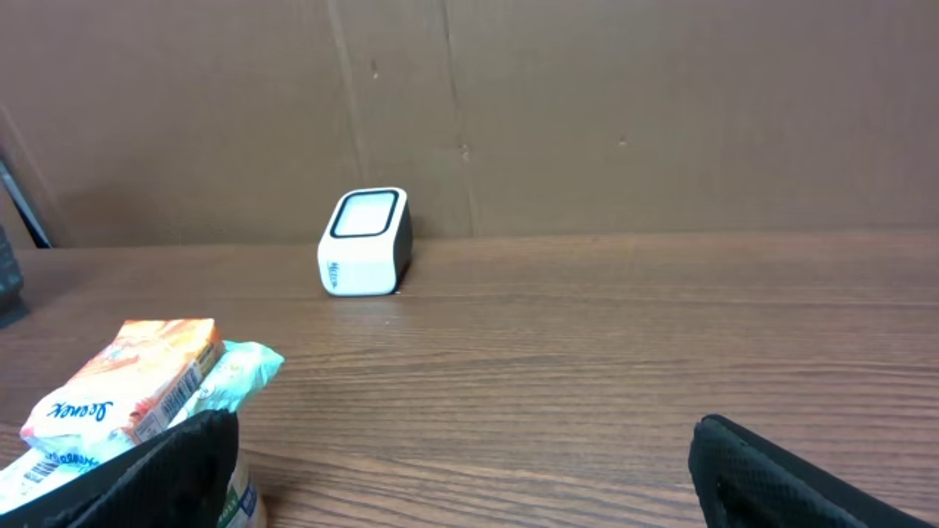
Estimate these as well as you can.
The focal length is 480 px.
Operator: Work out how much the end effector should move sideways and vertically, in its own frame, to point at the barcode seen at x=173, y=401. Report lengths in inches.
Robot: Go 5.5 inches to the left and 3.2 inches down.
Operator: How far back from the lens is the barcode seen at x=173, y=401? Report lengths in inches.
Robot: Approximately 8.8 inches.
